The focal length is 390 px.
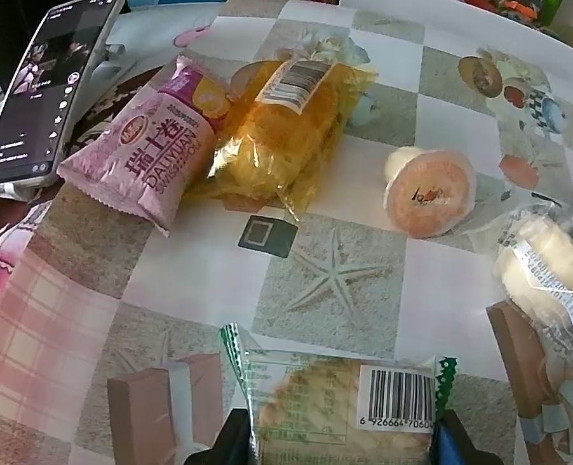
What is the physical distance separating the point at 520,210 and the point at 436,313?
61 millimetres

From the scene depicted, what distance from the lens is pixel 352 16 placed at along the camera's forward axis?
1.016ft

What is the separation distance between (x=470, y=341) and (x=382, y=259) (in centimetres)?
5.7

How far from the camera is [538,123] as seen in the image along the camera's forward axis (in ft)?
0.850

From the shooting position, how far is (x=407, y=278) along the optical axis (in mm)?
176

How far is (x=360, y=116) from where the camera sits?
24.5cm

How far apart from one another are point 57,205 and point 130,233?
0.041 meters

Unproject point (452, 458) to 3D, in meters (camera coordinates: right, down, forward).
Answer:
(0.042, 0.057, 0.081)

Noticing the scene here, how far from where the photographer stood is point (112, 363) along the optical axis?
0.149m

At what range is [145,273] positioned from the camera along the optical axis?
175 millimetres

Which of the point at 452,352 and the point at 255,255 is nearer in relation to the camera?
the point at 452,352

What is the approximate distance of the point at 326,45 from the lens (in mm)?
290

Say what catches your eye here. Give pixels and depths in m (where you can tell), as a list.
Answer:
- phone [53, 85]: 0.223 m
- pink roll pack [151, 149]: 0.172 m
- clear green-edged wrapper [338, 441]
- orange jelly cup [431, 193]: 0.175 m
- yellow bag [278, 136]: 0.174 m

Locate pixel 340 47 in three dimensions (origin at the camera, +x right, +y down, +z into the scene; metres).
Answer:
(0.037, -0.152, 0.289)

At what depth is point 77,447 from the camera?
125 millimetres

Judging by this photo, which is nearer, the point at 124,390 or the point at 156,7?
the point at 124,390

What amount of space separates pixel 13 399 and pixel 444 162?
0.692 ft

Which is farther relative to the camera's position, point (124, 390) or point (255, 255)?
point (255, 255)
